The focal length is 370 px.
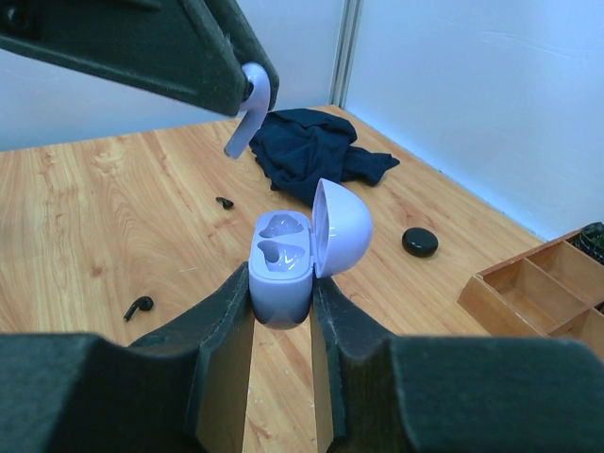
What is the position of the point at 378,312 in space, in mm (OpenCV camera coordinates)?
(91, 102, 421)

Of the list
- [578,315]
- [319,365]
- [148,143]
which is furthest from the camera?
[148,143]

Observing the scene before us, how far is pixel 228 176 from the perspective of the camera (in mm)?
609

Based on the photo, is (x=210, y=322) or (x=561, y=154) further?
(x=561, y=154)

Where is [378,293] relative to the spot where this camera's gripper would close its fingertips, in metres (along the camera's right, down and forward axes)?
(0.103, 0.064, 0.295)

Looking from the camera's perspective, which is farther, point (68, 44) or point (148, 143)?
point (148, 143)

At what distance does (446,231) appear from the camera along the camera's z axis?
554 mm

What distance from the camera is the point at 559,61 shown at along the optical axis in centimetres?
50.8

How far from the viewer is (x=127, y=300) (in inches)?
15.65

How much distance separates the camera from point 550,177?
558 millimetres

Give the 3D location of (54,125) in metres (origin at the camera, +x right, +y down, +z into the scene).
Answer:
(-0.435, -0.174, 0.644)

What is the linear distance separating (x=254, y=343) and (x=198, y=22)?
325 millimetres

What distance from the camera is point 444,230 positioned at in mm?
553

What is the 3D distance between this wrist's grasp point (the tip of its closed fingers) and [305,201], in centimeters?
40.4

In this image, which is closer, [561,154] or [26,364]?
[26,364]

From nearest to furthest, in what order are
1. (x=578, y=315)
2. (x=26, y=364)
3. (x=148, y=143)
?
(x=26, y=364) → (x=578, y=315) → (x=148, y=143)

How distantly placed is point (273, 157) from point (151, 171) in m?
0.204

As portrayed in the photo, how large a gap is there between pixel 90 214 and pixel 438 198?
53.9 centimetres

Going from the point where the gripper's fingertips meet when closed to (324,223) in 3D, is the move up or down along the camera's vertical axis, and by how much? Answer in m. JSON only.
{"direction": "up", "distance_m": 0.020}

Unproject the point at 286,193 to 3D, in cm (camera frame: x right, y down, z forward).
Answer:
(-2.0, -4.8, 58.8)

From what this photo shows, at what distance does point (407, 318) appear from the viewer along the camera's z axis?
0.417 meters

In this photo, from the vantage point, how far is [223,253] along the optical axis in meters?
0.470

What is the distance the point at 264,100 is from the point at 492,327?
1.298ft

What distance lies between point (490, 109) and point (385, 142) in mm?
216

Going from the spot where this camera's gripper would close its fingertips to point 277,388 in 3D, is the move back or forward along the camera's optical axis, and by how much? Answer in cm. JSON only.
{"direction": "forward", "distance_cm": 19.0}

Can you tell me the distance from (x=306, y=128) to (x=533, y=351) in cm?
67.3

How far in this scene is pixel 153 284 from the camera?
41.8 centimetres
